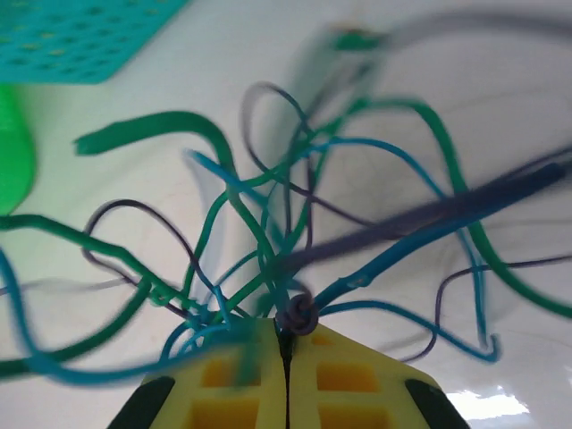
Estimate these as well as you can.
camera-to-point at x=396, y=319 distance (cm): 15.0
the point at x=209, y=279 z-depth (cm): 19.3
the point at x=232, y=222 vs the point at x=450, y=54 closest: point at x=450, y=54
